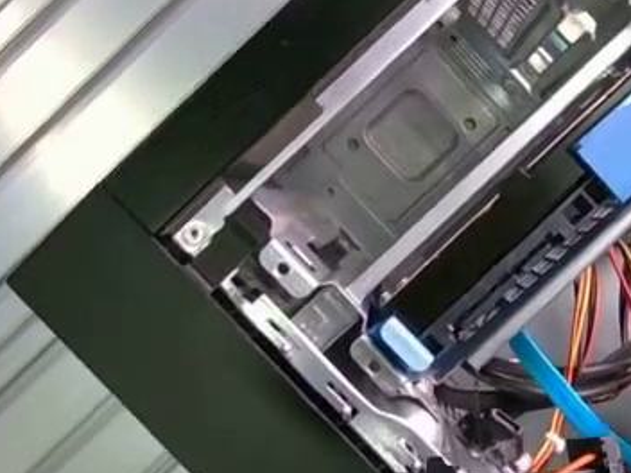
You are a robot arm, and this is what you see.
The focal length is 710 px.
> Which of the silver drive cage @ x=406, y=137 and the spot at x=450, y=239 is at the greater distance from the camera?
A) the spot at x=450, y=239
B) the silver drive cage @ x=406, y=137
B)
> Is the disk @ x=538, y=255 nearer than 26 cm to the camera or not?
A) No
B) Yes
B)
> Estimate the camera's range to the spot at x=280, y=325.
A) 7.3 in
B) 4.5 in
A)
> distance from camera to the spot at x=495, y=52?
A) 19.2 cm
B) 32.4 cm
B)
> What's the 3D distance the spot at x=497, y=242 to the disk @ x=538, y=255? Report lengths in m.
0.012 m
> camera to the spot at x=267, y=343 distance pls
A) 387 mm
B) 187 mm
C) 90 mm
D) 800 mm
B)
